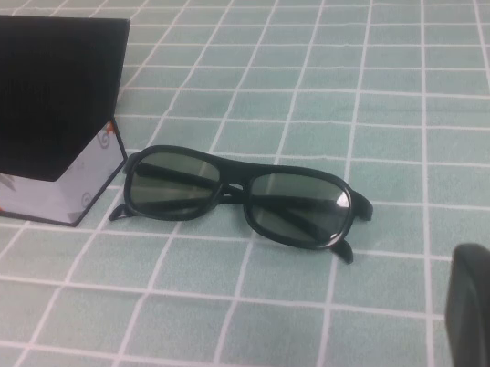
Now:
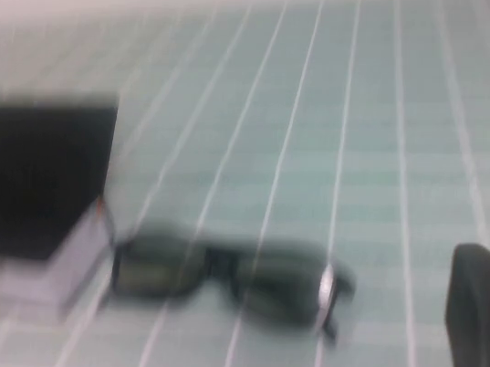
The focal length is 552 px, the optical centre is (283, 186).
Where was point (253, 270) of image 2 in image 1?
[267, 194]
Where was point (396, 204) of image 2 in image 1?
[415, 136]
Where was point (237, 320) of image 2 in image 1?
[251, 238]
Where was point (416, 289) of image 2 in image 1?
[434, 217]
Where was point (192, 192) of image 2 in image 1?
[206, 117]
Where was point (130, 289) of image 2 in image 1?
[142, 207]
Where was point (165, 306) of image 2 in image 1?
[178, 223]
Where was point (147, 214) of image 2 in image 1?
[159, 137]
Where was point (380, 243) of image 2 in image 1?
[397, 172]
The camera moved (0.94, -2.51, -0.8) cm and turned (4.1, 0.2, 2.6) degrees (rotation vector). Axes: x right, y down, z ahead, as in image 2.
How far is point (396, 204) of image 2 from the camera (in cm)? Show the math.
In image 1: (415, 136)
Lens distortion: small
Without the rotation = (415, 136) rotated by (-4.1, -0.2, -2.6) degrees = (411, 170)
Shift in y = 170 - 204 = -34 px
Pixels from centre = 170 - 186 = -16 px
Depth = (focal length × move down - pixels from centre × move ahead) / shift = (552 × (-2.51) - (-16) × (-0.8)) / (-34) = (-1385.52 - 12.8) / (-34) = -1398.32 / (-34) = 41.1 cm
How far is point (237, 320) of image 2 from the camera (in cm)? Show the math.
In image 1: (251, 238)
Lens distortion: small
Without the rotation = (251, 238) rotated by (-4.1, -0.2, -2.6) degrees = (252, 280)
Shift in y = 280 - 320 = -40 px
Pixels from centre = 280 - 186 = 94 px
Depth = (focal length × move down - pixels from centre × move ahead) / shift = (552 × (-2.51) - 94 × (-0.8)) / (-40) = (-1385.52 - (-75.2)) / (-40) = -1310.32 / (-40) = 32.8 cm
